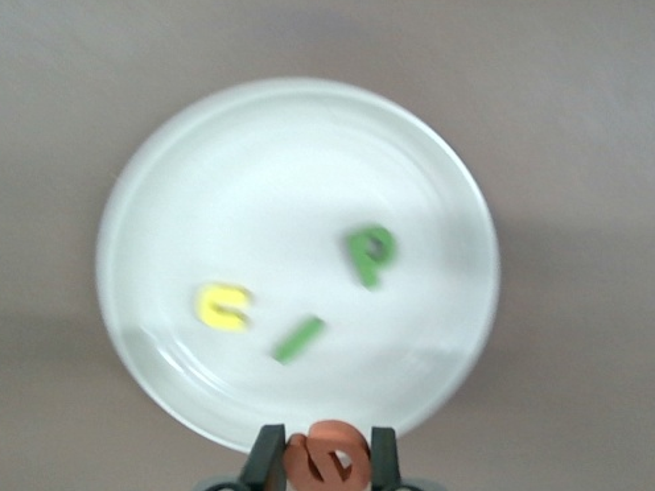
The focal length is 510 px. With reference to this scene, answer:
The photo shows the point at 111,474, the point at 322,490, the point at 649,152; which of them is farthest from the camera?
the point at 111,474

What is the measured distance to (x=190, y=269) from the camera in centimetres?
27.4

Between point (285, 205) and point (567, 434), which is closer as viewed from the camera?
point (285, 205)

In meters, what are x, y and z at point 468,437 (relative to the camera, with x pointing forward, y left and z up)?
(0.313, -0.090, -0.122)

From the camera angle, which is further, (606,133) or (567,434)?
(567,434)

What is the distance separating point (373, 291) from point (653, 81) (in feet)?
0.631

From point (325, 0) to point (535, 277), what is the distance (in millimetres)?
189

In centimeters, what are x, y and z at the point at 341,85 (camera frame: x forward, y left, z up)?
(25.3, -0.7, 7.8)

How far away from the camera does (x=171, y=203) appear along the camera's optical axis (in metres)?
0.263

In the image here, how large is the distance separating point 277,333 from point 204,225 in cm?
7.1

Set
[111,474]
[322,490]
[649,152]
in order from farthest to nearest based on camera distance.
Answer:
1. [111,474]
2. [649,152]
3. [322,490]

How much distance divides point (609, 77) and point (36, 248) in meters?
0.316

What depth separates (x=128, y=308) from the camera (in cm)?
27.3

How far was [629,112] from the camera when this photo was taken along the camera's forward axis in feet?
0.900

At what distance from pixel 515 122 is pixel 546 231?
6.5 centimetres

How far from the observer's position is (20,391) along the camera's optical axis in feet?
0.947

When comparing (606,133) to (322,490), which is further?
(606,133)

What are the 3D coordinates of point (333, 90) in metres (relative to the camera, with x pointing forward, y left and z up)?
(0.251, -0.003, 0.075)

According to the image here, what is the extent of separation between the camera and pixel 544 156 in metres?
0.277

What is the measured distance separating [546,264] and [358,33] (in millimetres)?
165

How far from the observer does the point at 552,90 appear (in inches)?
10.61

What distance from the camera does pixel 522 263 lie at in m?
0.290

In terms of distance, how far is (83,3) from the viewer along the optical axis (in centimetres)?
24.9
